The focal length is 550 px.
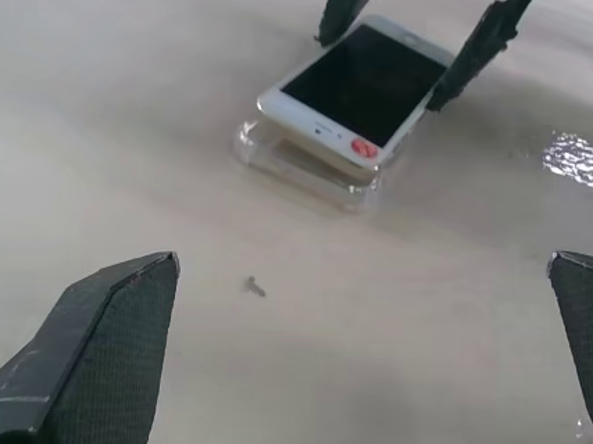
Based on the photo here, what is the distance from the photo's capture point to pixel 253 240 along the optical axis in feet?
0.576

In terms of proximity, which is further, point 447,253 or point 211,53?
point 211,53

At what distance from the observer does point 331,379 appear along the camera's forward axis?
0.464ft

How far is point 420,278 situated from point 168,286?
0.103 m

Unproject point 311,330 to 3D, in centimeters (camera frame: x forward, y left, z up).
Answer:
(15.3, -0.4, -3.1)

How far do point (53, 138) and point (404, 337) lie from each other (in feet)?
0.438

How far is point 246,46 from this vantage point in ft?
0.858

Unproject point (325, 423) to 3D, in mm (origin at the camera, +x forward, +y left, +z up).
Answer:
(132, -7, -50)

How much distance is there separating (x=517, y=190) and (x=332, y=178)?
81mm

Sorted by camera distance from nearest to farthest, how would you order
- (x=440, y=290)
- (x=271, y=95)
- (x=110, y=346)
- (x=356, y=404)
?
(x=110, y=346)
(x=356, y=404)
(x=440, y=290)
(x=271, y=95)

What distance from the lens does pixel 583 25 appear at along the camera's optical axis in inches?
15.75

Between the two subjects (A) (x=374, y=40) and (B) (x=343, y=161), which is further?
(A) (x=374, y=40)

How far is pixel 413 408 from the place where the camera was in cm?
13.9

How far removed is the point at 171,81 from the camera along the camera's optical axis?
0.229m

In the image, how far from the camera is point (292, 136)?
0.217m

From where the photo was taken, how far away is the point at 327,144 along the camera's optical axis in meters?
0.211

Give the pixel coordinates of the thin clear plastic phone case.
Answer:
[313,171]

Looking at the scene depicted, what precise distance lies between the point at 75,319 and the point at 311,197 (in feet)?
0.440
